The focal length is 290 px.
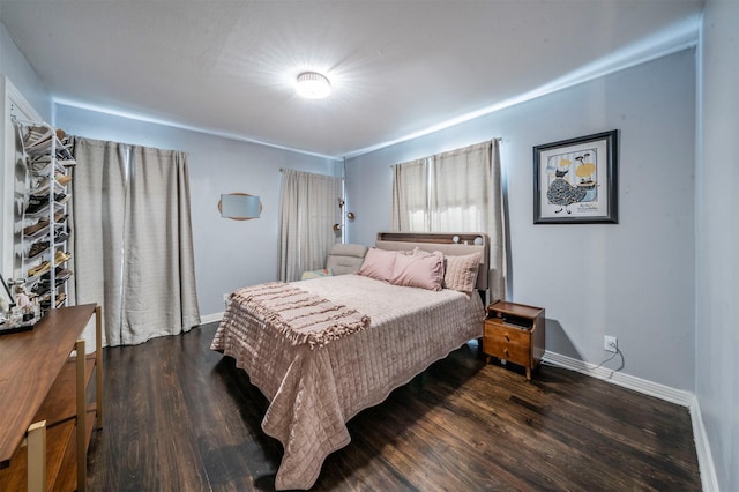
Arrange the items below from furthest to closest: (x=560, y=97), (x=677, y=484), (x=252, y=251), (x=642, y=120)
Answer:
1. (x=252, y=251)
2. (x=560, y=97)
3. (x=642, y=120)
4. (x=677, y=484)

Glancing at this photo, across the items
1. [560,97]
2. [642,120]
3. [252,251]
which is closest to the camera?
[642,120]

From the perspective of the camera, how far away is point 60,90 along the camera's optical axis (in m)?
2.56

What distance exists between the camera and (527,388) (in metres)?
2.23

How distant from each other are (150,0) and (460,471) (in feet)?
9.80

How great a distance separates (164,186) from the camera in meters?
3.34

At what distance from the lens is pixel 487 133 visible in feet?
10.0

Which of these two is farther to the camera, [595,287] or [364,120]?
[364,120]

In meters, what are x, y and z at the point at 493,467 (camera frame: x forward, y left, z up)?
(1.50, -0.65, -1.16)

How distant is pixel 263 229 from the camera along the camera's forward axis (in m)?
4.19

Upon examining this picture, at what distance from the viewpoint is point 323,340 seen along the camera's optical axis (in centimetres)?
159

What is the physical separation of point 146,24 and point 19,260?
1786 mm

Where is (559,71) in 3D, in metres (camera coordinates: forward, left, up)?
(2.25, -1.49, 1.37)

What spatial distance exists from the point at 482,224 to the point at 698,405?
1.97 meters

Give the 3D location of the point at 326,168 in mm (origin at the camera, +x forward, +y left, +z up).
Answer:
(4945, 746, 1342)

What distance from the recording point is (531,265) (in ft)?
9.01

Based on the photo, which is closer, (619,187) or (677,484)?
(677,484)

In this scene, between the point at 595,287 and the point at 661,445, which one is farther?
the point at 595,287

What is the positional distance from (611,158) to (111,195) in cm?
468

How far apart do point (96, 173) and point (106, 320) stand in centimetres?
152

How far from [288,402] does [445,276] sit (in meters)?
1.89

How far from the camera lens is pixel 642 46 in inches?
77.4

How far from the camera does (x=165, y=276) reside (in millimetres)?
3355
